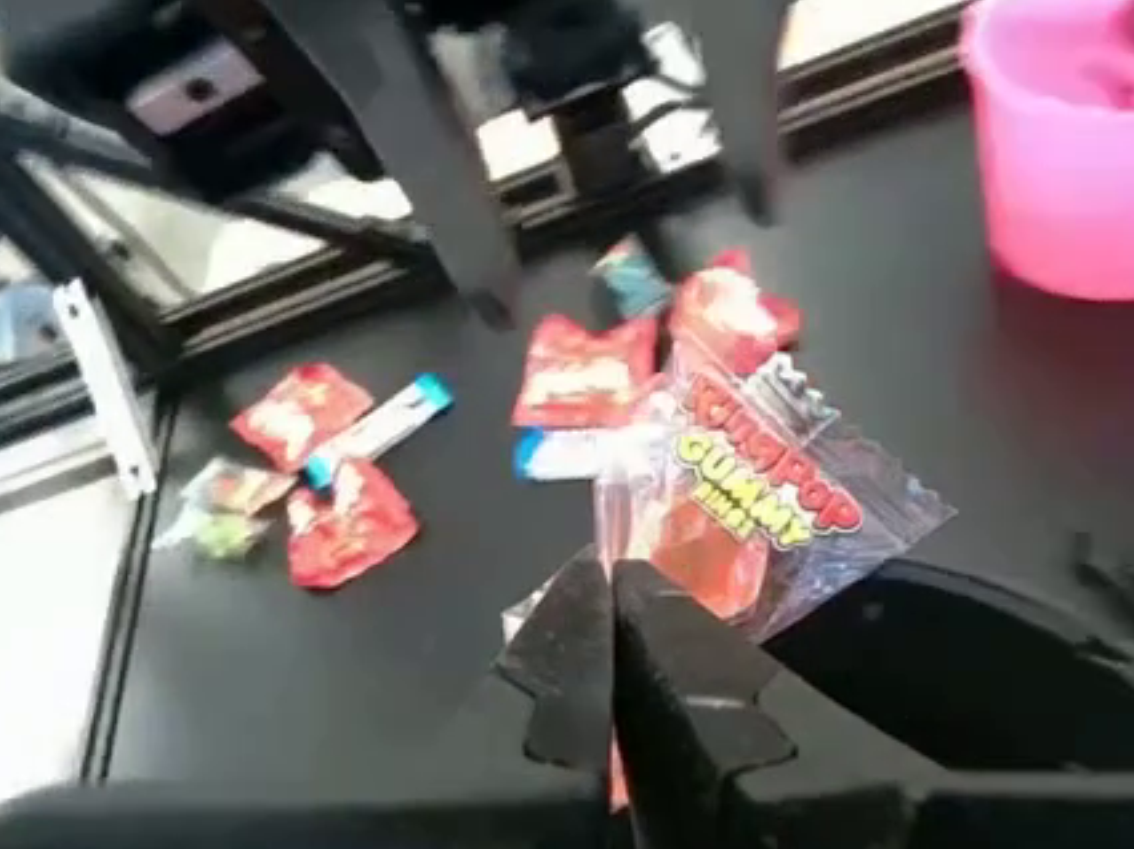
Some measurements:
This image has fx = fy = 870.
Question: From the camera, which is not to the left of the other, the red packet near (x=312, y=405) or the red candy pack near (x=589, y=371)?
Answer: the red candy pack

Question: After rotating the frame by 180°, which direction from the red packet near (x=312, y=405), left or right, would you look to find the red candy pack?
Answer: left

